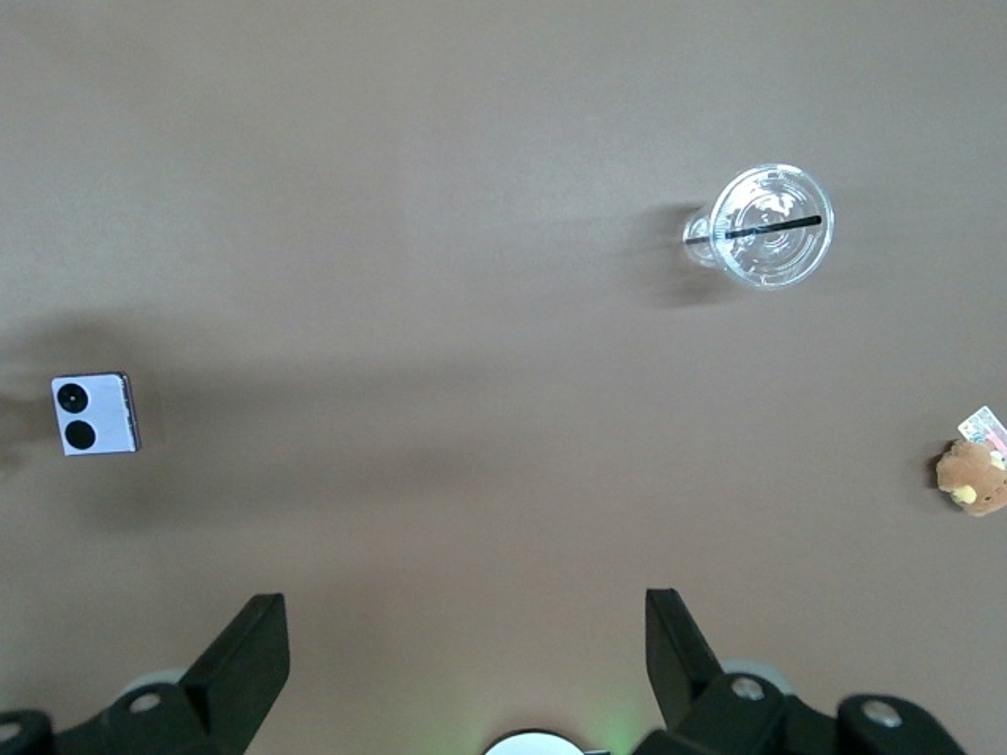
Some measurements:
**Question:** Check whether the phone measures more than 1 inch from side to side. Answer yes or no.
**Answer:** Yes

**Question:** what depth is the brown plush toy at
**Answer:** About 24.6 inches

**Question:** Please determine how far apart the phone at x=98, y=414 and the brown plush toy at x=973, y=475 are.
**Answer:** About 36.0 inches

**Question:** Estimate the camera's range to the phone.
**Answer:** About 24.9 inches

